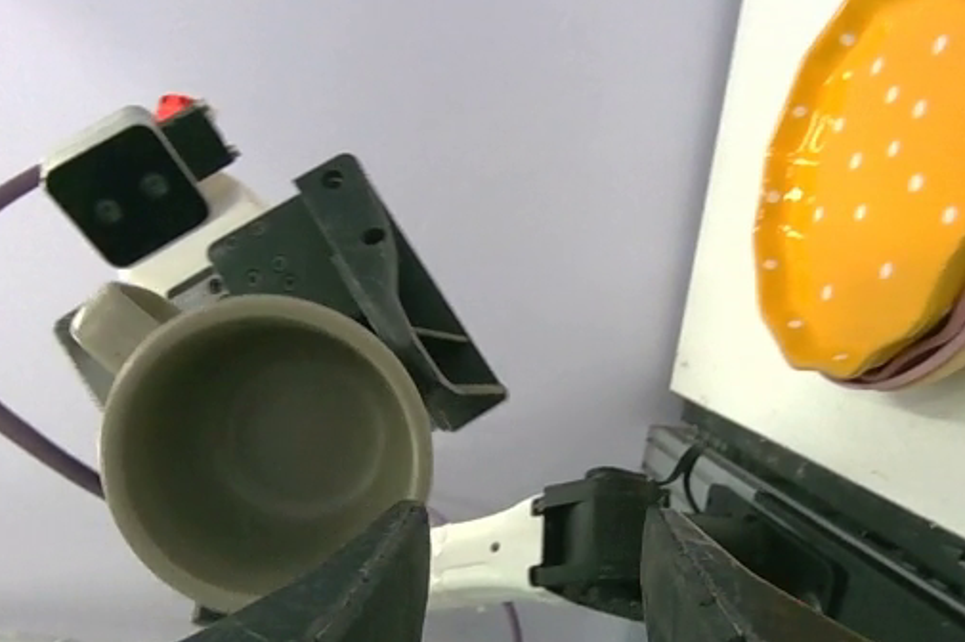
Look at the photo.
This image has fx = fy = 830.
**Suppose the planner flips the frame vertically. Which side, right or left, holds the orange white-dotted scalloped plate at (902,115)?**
right

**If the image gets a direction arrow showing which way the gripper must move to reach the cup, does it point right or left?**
left

